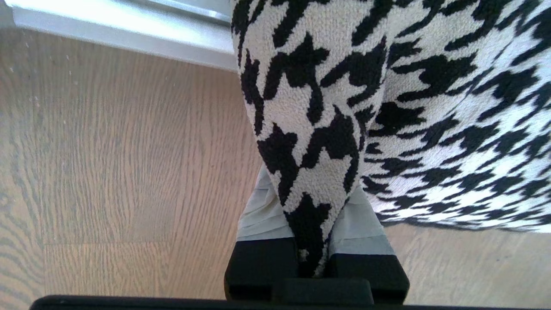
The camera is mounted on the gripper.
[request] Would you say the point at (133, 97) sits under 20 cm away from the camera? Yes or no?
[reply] no
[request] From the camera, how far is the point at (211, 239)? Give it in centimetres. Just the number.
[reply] 37.6
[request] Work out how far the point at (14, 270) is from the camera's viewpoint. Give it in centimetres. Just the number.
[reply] 30.3
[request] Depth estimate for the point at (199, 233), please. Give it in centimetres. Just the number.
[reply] 36.7
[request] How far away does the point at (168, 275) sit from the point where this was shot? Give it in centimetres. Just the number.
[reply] 36.8
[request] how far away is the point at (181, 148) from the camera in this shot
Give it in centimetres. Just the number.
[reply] 32.4
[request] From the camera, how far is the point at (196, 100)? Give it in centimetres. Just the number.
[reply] 31.2
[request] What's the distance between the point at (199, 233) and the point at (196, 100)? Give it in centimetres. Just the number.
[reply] 17.2
